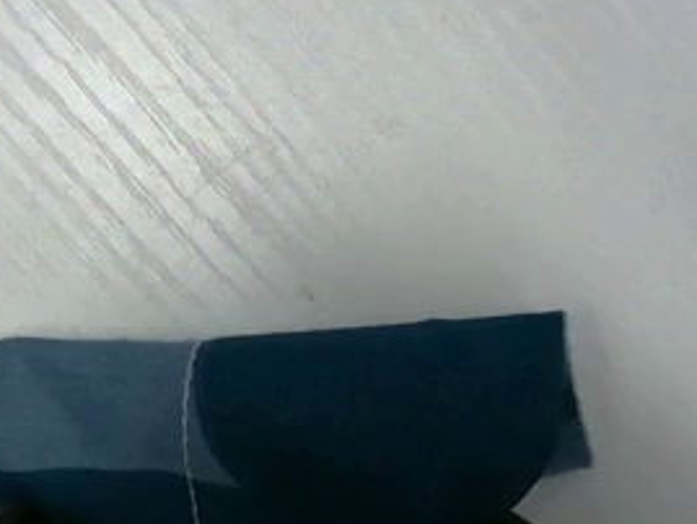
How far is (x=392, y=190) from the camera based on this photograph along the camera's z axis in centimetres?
14.7

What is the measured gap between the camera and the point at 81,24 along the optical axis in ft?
0.476

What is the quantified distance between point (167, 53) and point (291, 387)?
50mm

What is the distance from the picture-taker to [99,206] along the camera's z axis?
14.4 centimetres

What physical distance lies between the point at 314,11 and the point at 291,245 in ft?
0.107

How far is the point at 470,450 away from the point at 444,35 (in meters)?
0.058

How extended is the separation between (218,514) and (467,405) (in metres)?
0.037

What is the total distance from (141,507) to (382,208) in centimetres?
5.4

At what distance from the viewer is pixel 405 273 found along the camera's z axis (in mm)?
147

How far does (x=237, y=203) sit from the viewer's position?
0.145 meters

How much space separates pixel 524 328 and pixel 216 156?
0.049m

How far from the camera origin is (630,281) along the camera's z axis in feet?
0.489

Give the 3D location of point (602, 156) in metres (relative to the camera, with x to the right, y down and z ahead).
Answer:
(0.035, -0.014, 0.149)

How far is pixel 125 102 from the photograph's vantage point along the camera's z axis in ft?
0.476

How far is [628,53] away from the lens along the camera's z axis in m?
0.151

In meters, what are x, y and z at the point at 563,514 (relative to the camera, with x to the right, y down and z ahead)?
(0.031, 0.036, 0.147)

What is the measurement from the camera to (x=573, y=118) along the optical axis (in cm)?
14.9

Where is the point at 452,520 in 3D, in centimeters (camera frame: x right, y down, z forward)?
(1.4, 3.5, 14.0)
